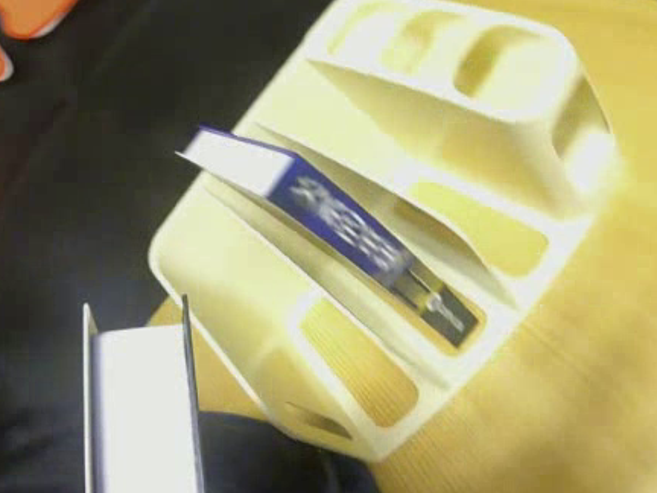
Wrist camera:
> How far is it from point (165, 442) over to point (411, 152)?
(a) 93.3 cm
(b) 21.6 cm
(c) 10.4 cm
(d) 44.9 cm
(d)
> Judging from the image, how far is point (171, 338) from point (111, 82)?
(a) 48.8 cm
(b) 97.6 cm
(a)
> How far does the camera sit from point (171, 338)?
(a) 5.3 cm
(b) 22.5 cm
(c) 13.9 cm
(d) 8.6 cm
(c)
> Could you figure out which of point (111, 82) and point (165, 442) is farther away?
(a) point (111, 82)
(b) point (165, 442)
(a)
> From the camera, how far is point (336, 405)?
(a) 194.6 cm
(b) 44.9 cm
(c) 93.4 cm
(b)
> What is the depth value of point (479, 302)?
(a) 97.8 cm
(b) 212.0 cm
(c) 45.1 cm
(d) 459.6 cm
(c)
> what is distance of point (411, 152) to the camera
(a) 32.0 cm
(b) 51.2 cm
(c) 20.0 cm
(d) 12.5 cm
(b)
